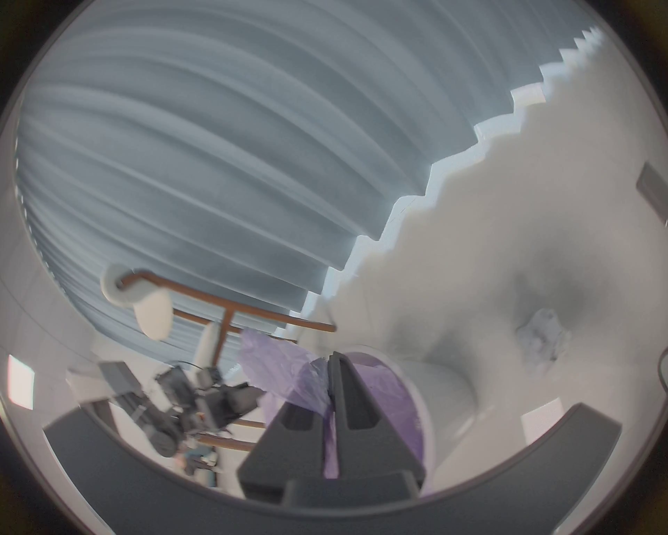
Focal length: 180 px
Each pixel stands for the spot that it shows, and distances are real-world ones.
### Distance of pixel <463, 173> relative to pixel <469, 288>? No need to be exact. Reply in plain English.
They're about 33 cm apart.

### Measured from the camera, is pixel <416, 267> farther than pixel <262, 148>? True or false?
true

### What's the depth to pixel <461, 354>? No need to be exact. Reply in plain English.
Estimated at 30 cm.

